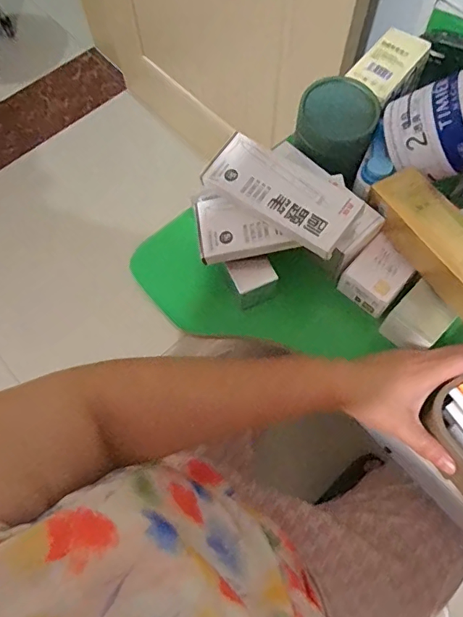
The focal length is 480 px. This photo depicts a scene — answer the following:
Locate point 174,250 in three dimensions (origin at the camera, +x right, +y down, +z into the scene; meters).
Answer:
(-0.062, -0.064, 0.535)

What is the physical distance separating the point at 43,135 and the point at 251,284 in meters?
1.261

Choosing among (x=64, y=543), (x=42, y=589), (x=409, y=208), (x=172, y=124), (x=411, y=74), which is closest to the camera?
(x=42, y=589)

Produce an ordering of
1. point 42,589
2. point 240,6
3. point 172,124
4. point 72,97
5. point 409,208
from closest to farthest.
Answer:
point 42,589
point 409,208
point 240,6
point 72,97
point 172,124

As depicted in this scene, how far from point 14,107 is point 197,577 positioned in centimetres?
150.8

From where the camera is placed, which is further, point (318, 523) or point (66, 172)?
point (66, 172)

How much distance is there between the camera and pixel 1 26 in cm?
150.4

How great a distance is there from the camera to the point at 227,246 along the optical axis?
473 mm

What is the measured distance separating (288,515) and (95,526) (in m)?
0.361

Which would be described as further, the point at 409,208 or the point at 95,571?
the point at 409,208

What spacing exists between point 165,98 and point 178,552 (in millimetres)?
1466

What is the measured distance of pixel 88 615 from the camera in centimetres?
25.5

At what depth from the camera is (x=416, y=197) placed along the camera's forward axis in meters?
0.472

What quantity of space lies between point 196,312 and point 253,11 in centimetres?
115.9

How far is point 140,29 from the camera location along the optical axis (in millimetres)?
1292

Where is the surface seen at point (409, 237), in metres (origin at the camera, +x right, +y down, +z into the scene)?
(0.180, -0.072, 0.491)

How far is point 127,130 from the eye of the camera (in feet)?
5.172

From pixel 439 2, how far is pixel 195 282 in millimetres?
428

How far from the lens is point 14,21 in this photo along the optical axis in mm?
1533

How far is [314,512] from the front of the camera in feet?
1.989

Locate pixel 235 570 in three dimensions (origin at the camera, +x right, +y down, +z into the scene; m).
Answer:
(0.004, 0.217, 0.401)

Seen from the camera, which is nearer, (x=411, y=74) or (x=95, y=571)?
(x=95, y=571)

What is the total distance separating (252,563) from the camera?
420 millimetres
